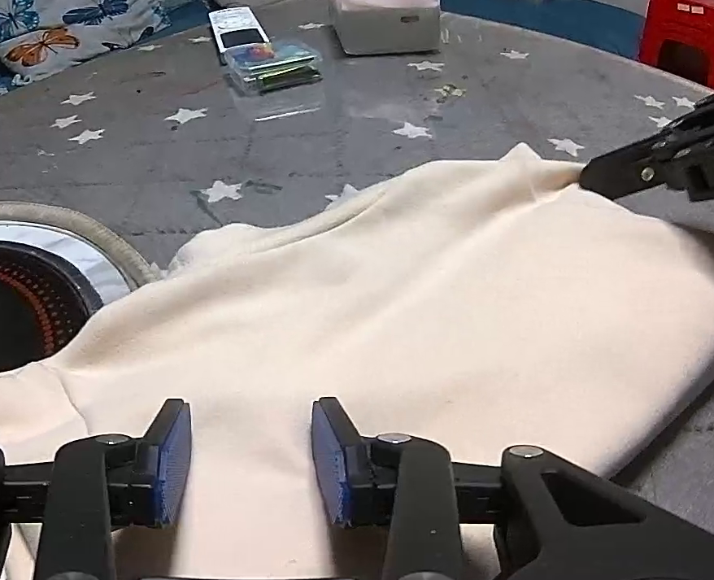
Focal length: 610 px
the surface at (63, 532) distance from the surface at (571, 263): 19.4 centimeters
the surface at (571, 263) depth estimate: 21.6 centimeters
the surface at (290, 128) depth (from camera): 37.3 centimeters
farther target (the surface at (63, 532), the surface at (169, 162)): the surface at (169, 162)
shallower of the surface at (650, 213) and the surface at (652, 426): the surface at (652, 426)
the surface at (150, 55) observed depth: 52.8 centimeters
